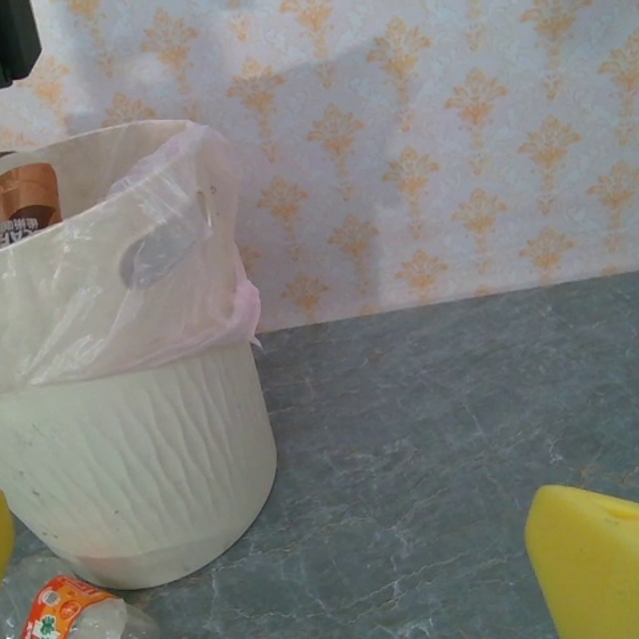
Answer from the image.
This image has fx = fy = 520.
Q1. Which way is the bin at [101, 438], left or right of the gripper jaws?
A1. left

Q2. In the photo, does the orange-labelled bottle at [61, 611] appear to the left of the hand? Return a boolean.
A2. True

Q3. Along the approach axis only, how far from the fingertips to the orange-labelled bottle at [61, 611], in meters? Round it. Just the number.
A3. 0.15

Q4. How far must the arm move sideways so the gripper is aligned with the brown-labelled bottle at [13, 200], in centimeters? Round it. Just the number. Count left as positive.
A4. 18

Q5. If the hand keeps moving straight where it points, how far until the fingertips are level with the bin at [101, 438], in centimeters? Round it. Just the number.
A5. 17

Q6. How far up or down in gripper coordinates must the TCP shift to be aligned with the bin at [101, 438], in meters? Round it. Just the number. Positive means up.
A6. -0.13

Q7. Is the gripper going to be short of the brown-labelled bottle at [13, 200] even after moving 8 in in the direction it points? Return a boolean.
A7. True

